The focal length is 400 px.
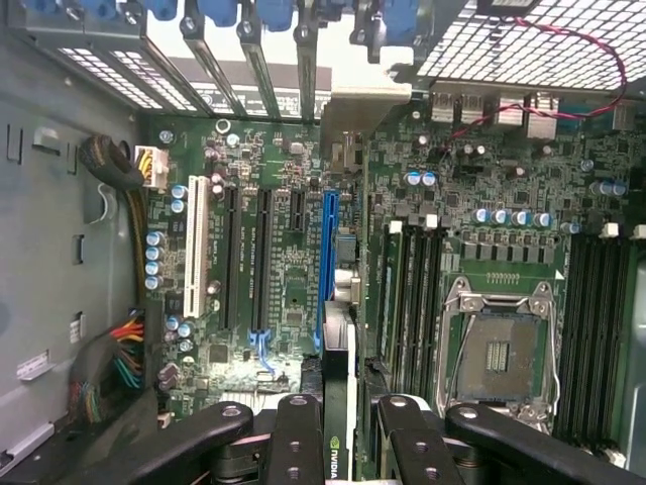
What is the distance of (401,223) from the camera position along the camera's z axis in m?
0.236

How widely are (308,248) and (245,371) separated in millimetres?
90

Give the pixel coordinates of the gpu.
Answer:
[336,379]

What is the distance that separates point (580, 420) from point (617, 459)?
1.06 inches

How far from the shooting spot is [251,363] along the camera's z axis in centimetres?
25.7

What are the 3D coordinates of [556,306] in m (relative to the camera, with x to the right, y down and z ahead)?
(0.155, 0.039, 0.261)

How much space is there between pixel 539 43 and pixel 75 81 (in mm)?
207

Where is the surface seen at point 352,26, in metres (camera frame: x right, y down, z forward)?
(0.011, -0.078, 0.140)

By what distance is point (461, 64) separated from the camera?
19.5 centimetres

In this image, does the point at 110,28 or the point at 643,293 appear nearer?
the point at 110,28

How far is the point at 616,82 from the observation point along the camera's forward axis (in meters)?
0.206

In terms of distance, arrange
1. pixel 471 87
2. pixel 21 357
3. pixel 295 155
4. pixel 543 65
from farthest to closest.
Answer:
pixel 295 155, pixel 471 87, pixel 543 65, pixel 21 357

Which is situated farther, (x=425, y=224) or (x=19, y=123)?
(x=425, y=224)

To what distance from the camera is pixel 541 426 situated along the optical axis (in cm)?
25.6

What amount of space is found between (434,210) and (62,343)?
216 mm

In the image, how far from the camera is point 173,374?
253 mm

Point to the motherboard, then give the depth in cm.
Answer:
(293, 304), 25.6 cm

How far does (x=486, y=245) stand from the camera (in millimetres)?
251

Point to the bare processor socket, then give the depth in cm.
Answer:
(496,353), 26.1 cm

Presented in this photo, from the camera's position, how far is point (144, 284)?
9.80 inches
